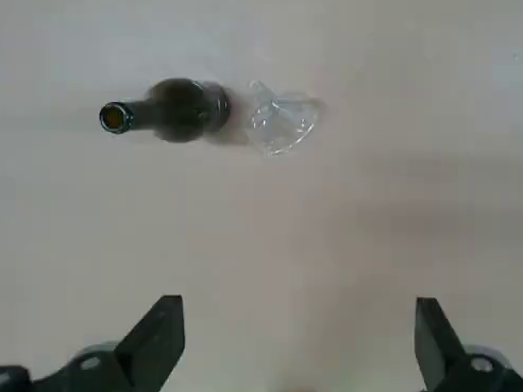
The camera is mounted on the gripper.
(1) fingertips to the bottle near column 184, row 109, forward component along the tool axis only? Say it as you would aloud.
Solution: fourteen inches
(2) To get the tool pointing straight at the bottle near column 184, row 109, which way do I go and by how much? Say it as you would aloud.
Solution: seven inches to the left, then three inches up
